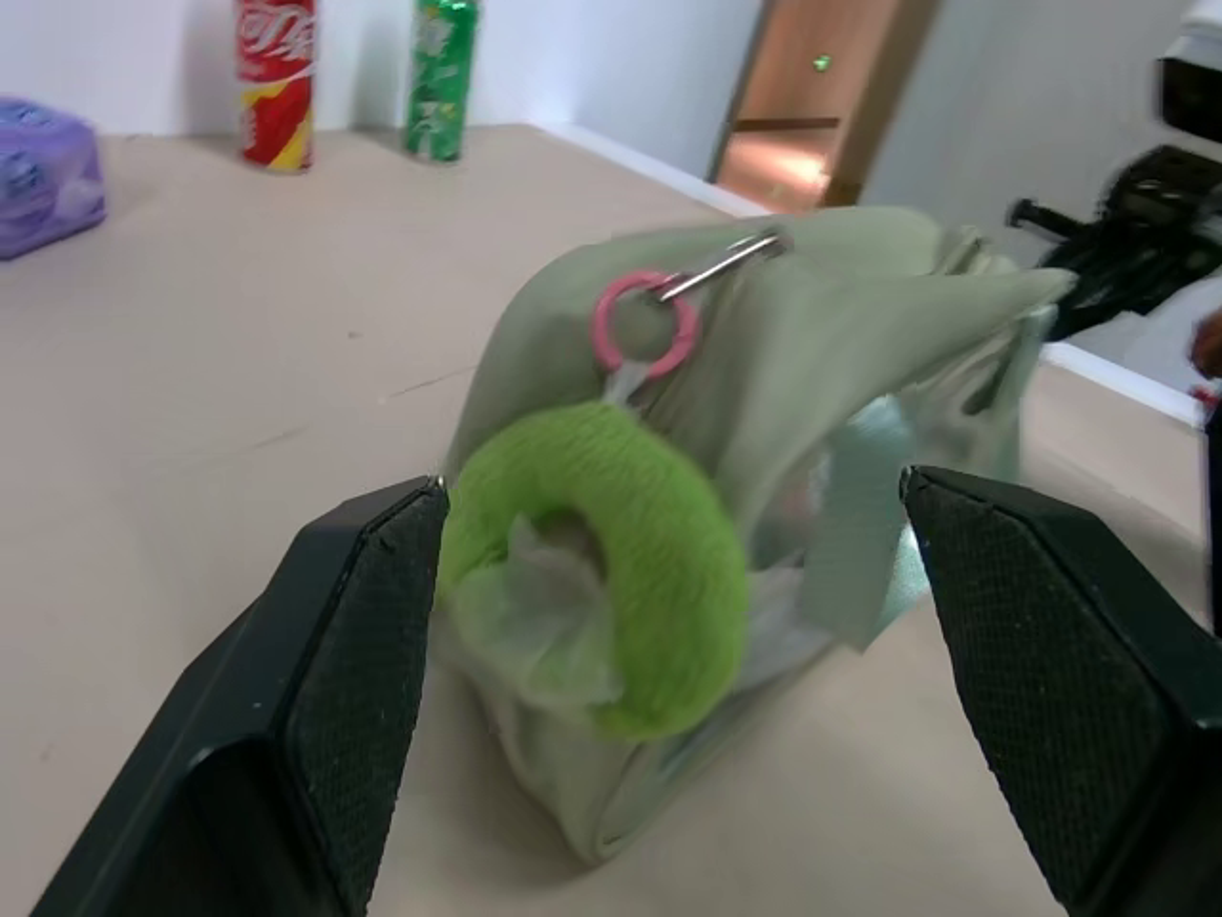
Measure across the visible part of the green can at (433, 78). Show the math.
Actual size ≈ 4.9 cm
Opposite edges: (413, 76), (470, 82)
Apparent size = √((470 − 413)² + (82 − 76)²) = 57 px
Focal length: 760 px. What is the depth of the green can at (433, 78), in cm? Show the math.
Depth = focal length × actual size / apparent size = 760 × 4.9 / 57 = 65.3 cm
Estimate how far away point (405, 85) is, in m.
0.724
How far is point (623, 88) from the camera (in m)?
1.010
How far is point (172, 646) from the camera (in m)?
0.231
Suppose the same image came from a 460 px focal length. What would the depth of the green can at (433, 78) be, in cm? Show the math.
Depth = focal length × actual size / apparent size = 460 × 4.9 / 57 = 39.5 cm
